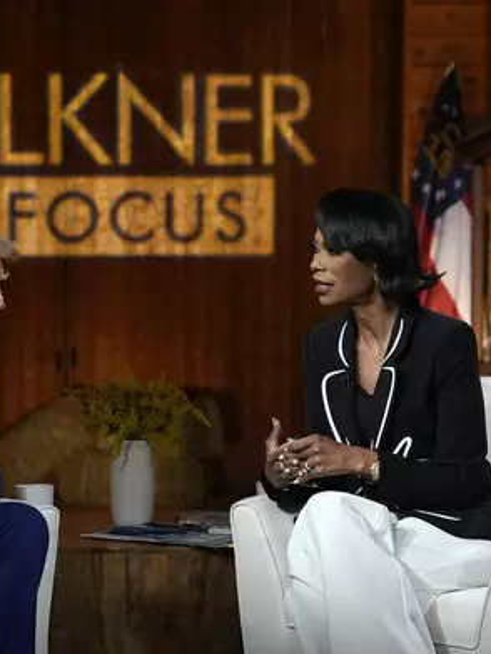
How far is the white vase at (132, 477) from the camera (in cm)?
405.5
